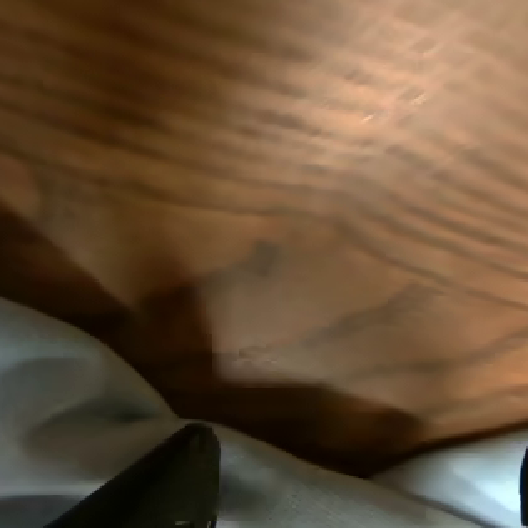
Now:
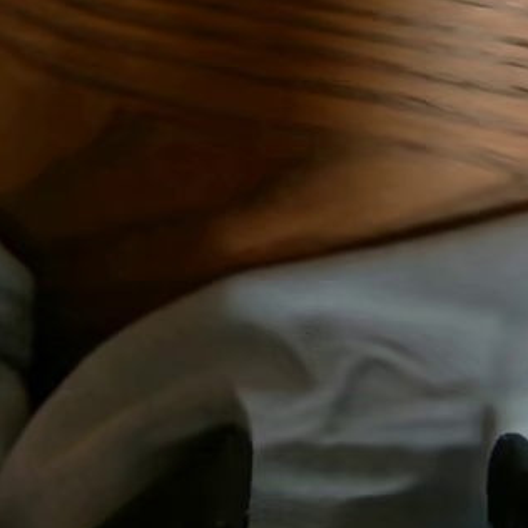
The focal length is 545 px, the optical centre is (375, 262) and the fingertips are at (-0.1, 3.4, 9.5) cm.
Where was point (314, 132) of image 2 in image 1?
out of view
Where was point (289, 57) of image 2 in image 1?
out of view
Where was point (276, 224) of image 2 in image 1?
[491, 376]
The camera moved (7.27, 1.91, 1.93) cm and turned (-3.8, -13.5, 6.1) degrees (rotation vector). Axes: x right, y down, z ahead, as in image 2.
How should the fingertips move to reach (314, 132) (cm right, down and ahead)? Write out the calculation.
In image 1: out of view, so can't triangulate
Depth ≈ 8.7 cm
Right of the camera = (x - centre x) · depth / focal length = (314 - 375) · 8.7 / 545 = -1.0 cm
Down from the camera = (y - centre y) · depth / focal length = (132 - 262) · 8.7 / 545 = -2.1 cm
From the fingertips = (right, down, depth) - fingertips = (-1.0, -2.1, 8.7) - (-0.1, 3.4, 9.5) = (-0.9, -5.5, -0.8) cm
If I closed now, would that point be between the fingertips? no
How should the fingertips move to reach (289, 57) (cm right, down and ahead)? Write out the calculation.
In image 1: out of view, so can't triangulate
Depth ≈ 8.2 cm
Right of the camera = (x - centre x) · depth / focal length = (289 - 375) · 8.2 / 545 = -1.3 cm
Down from the camera = (y - centre y) · depth / focal length = (57 - 262) · 8.2 / 545 = -3.1 cm
From the fingertips = (right, down, depth) - fingertips = (-1.3, -3.1, 8.2) - (-0.1, 3.4, 9.5) = (-1.2, -6.5, -1.3) cm
If I closed now, would that point be between the fingertips? no
